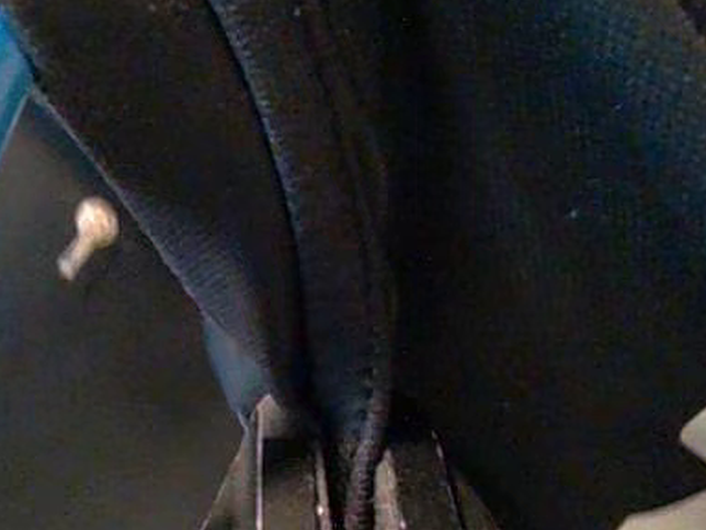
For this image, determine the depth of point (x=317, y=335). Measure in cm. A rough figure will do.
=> approximately 8 centimetres
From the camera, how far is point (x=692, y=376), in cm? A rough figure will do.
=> approximately 9 centimetres
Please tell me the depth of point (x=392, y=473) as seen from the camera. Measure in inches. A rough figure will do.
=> approximately 3 inches
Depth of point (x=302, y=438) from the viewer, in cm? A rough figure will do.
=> approximately 8 centimetres
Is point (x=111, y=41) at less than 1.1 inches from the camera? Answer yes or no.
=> no
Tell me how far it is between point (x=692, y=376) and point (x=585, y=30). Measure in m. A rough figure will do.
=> approximately 0.04 metres
